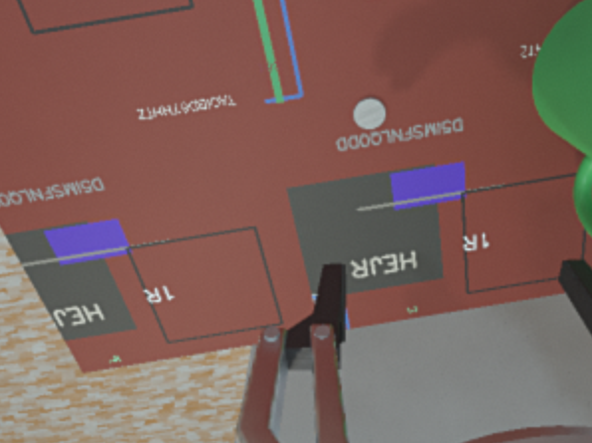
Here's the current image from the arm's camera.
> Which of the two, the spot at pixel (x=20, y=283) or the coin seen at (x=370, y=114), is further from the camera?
spot at pixel (x=20, y=283)
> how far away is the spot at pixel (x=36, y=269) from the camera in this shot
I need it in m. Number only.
0.311
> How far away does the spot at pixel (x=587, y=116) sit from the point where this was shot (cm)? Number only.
18.1
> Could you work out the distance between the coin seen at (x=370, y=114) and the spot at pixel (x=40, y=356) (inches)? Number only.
53.9
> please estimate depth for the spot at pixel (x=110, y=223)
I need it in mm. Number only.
290
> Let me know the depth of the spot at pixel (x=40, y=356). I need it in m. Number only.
1.344
